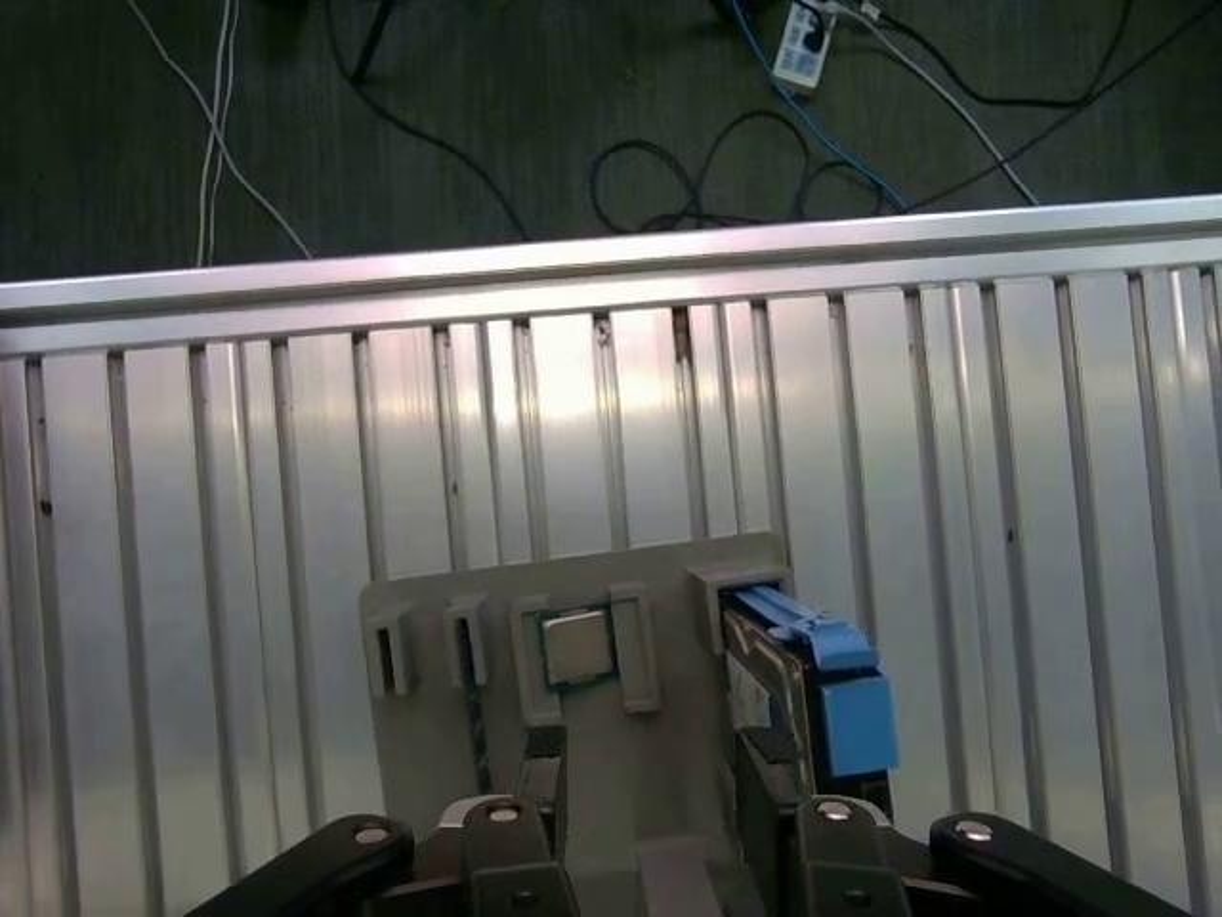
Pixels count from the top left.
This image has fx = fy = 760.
- Against the disk as a reference, what is the depth of the grey holder seen at [430, 767] relative to the camera? Select farther or closer.
(a) closer
(b) farther
- (b)
- To get the processor chip over to the disk, would it have to move closer to the camera or farther from the camera?
(a) closer
(b) farther
- (a)
- Versus the disk, is the grey holder seen at [430, 767] further right or further left in the image?
(a) right
(b) left
- (b)
- quick one: does the disk move right or left to get to the processor chip?
(a) right
(b) left
- (b)
- Is the processor chip too wide for the robot's fingers, which open to 6.8 cm?
(a) Yes
(b) No
- (b)
